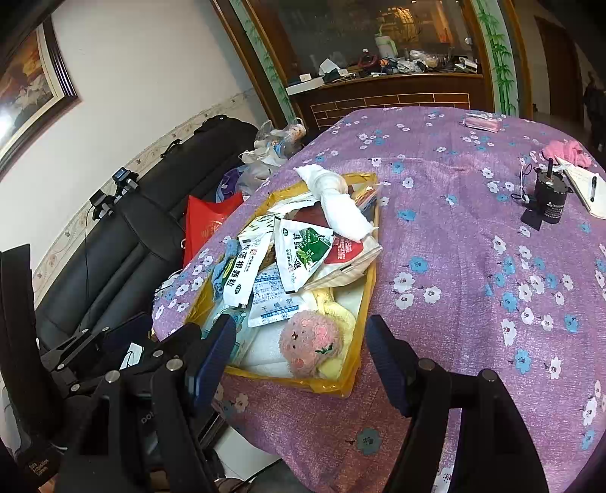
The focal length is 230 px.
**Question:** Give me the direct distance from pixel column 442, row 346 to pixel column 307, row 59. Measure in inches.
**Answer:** Approximately 67.2 in.

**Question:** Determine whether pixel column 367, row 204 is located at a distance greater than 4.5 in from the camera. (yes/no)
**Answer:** Yes.

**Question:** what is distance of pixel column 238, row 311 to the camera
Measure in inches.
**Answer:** 8.8 in or so.

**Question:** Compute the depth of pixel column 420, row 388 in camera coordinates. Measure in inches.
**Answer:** 2.6 in from the camera.

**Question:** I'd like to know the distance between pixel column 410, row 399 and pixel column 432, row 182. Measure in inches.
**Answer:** Looks like 13.6 in.

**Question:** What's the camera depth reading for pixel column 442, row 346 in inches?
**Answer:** That's 6.6 in.

